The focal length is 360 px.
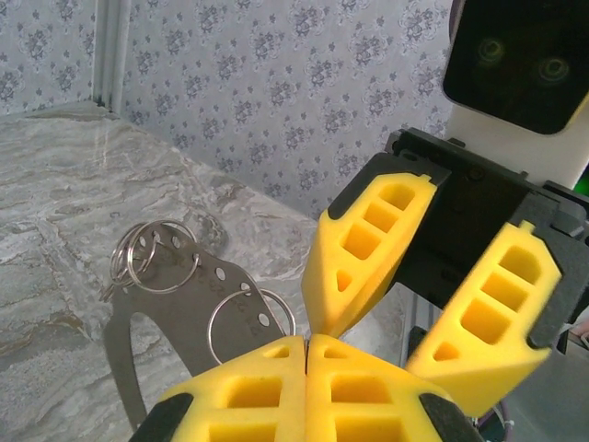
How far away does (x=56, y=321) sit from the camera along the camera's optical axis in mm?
354

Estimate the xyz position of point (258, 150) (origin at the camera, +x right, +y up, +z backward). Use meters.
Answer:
(-0.084, 0.145, -0.741)

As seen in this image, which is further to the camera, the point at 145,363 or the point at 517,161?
the point at 145,363

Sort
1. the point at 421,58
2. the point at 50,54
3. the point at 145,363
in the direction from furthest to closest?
the point at 50,54 → the point at 421,58 → the point at 145,363

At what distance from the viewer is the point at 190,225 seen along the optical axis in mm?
539

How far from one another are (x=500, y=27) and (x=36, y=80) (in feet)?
2.51

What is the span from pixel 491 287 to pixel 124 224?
1.593 ft

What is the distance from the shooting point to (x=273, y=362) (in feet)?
0.25

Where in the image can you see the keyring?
(176, 314)

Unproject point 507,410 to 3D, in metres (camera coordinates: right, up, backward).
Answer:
(0.276, -0.250, -0.473)

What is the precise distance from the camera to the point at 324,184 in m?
0.73

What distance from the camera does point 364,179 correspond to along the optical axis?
5.05 inches

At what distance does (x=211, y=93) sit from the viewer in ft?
2.36

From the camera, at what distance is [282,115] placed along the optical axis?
693 millimetres

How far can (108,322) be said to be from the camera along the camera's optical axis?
34.2 cm

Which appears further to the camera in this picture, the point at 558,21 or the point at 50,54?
the point at 50,54

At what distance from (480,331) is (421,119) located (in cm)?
58.0
